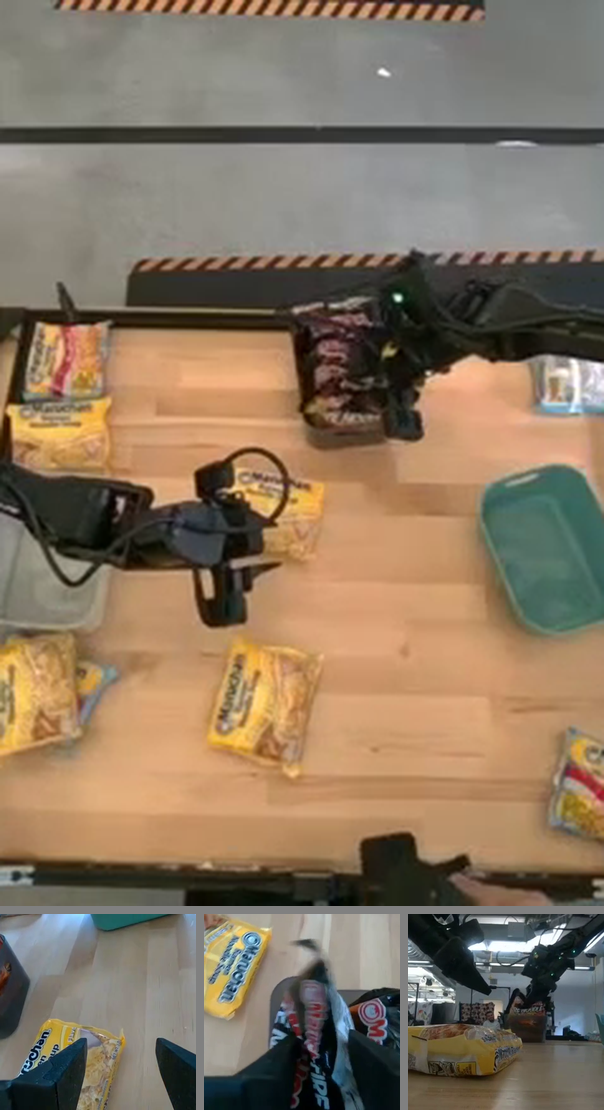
Q: Give the sideways, vertical and forward/back distances from the fingertips to the yellow packet at (99,1062).
A: left by 15 millimeters / down by 59 millimeters / forward by 63 millimeters
